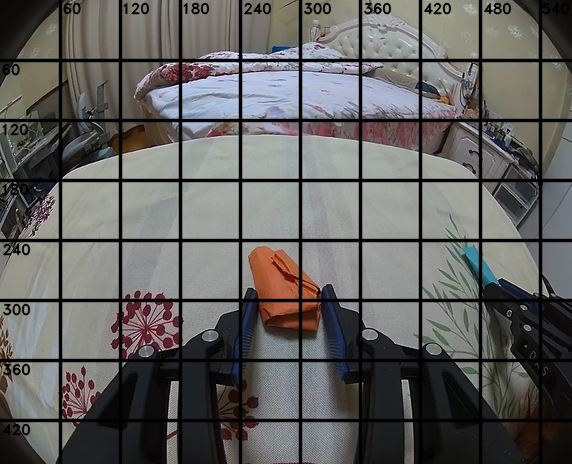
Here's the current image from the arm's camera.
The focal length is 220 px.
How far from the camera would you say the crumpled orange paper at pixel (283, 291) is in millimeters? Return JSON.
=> {"estimate_mm": 113}
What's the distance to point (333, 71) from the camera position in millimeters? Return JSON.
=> {"estimate_mm": 1112}
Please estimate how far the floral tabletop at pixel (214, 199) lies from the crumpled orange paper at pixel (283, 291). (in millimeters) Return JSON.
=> {"estimate_mm": 112}
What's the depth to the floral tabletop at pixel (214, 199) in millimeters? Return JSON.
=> {"estimate_mm": 182}
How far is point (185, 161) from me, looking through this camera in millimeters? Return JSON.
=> {"estimate_mm": 224}
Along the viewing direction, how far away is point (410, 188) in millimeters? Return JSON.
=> {"estimate_mm": 216}
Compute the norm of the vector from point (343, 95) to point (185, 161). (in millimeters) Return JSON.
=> {"estimate_mm": 569}
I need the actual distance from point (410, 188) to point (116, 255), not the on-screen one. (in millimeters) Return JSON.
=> {"estimate_mm": 296}
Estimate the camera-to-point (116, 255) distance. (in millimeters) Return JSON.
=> {"estimate_mm": 137}
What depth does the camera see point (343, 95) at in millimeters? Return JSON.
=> {"estimate_mm": 559}
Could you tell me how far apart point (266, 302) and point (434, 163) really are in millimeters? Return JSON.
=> {"estimate_mm": 318}
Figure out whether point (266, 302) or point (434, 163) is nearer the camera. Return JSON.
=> {"estimate": "point (266, 302)"}
